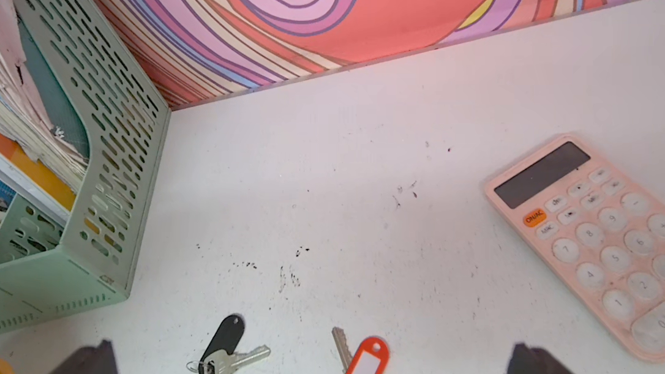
Wiping the photo from its left edge toward its right edge, which gets reached sooner, the black-tagged key @ (226, 342) or the pink calculator @ (618, 246)?
The black-tagged key
With the camera turned upside down around its lens axis, which side of the pink calculator @ (618, 246) would the black-tagged key @ (226, 342) be on, right or left?
Right
